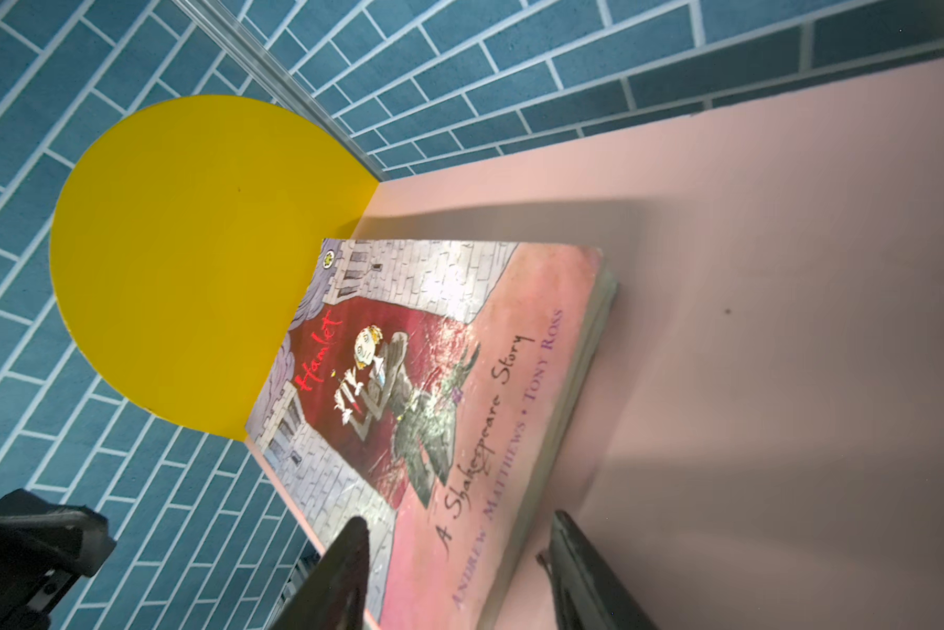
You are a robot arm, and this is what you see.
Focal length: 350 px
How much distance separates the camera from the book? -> From where the picture was taken, the book is about 0.143m away.
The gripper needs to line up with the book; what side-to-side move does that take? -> The side-to-side move that centers the gripper on the book is 0.016m left.
